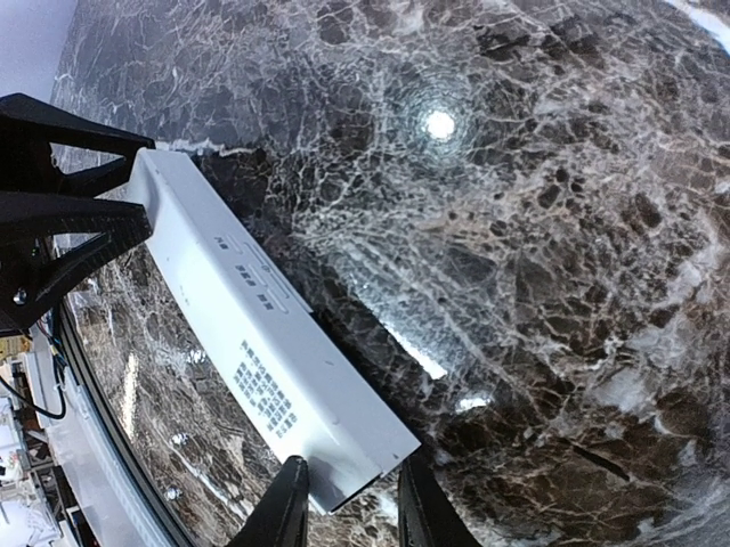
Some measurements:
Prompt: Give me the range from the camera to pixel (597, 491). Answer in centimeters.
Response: 7.3

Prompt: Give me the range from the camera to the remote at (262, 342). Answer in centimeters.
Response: 9.9

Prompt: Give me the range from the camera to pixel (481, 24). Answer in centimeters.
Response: 8.2

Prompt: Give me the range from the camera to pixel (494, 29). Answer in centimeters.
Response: 8.1

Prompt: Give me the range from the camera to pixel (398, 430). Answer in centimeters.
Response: 9.4

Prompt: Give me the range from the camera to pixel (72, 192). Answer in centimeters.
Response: 15.0

